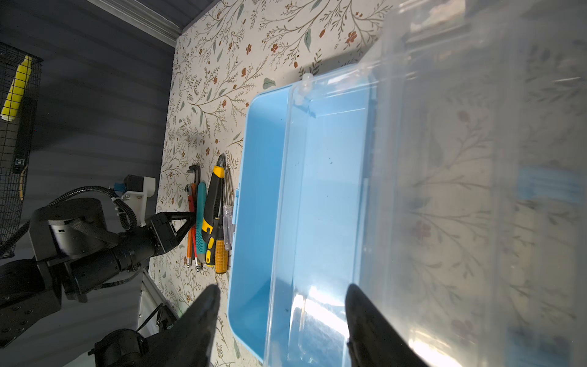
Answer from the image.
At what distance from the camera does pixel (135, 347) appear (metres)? 0.402 metres.
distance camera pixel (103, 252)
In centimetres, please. 31.9 centimetres.
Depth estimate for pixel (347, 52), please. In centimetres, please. 25.0 centimetres.
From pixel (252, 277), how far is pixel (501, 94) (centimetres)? 27.9 centimetres.
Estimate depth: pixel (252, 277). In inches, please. 9.5 inches.
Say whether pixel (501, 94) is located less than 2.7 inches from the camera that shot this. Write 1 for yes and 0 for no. 0
